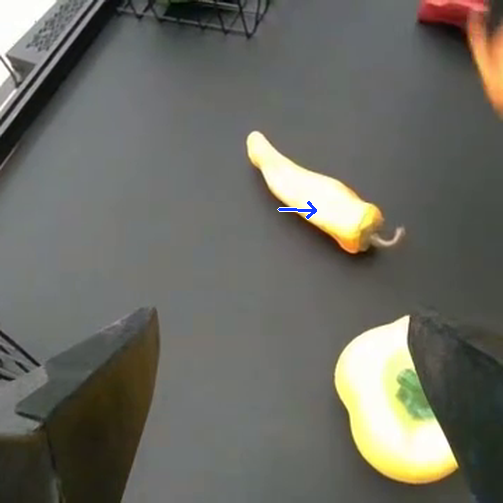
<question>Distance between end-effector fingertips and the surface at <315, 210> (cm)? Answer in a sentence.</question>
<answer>The straight-line distance between the gripper tips and the surface at <315, 210> is 21.0 cm.</answer>
